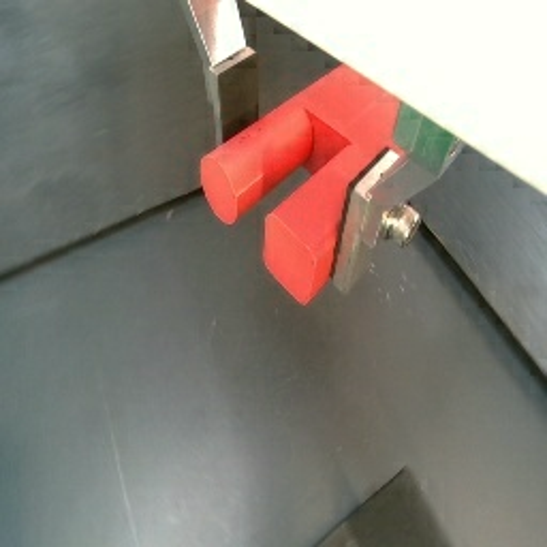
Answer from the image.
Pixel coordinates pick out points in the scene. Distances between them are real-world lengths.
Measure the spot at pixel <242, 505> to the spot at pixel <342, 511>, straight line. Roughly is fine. Roughly 6 centimetres
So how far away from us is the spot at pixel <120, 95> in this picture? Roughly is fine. Roughly 24 centimetres
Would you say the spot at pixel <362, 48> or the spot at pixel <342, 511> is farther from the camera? The spot at pixel <342, 511>
